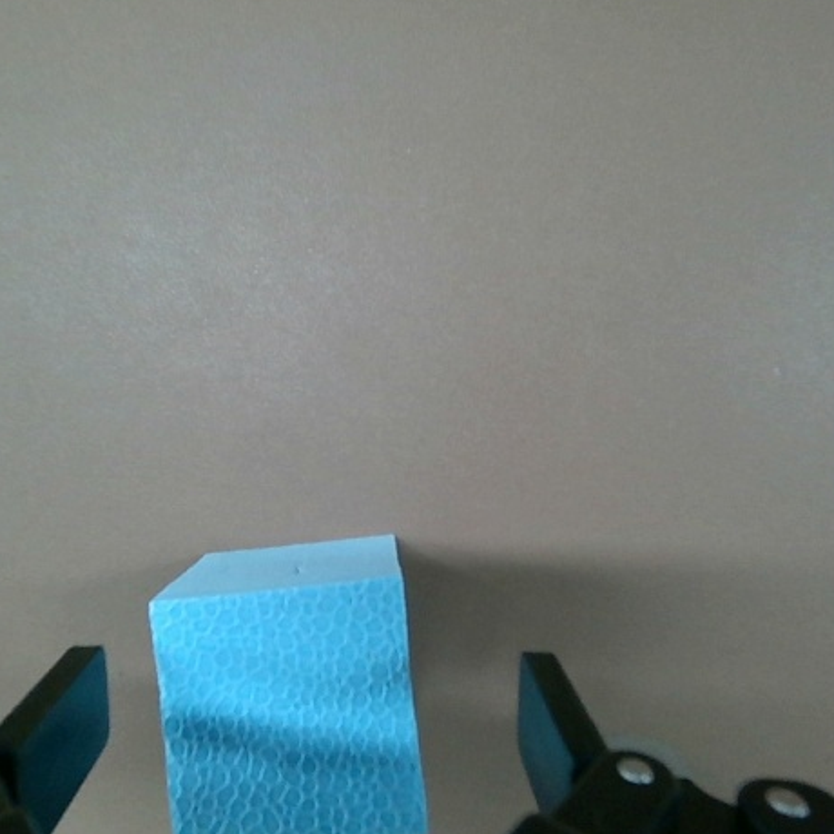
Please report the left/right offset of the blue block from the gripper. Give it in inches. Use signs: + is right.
-0.2
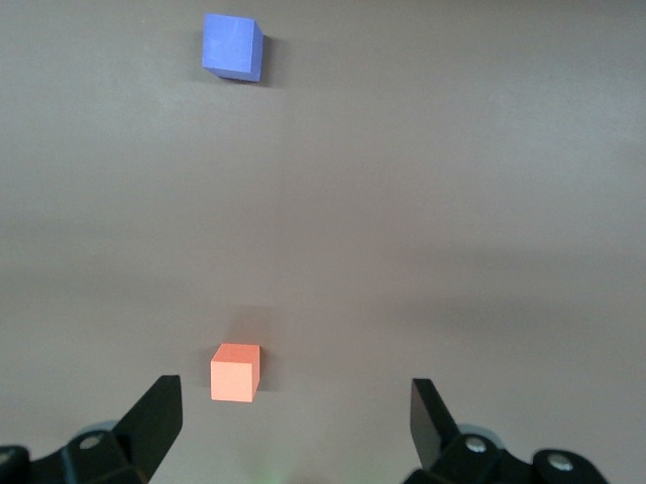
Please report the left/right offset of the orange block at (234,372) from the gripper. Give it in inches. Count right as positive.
-4.6
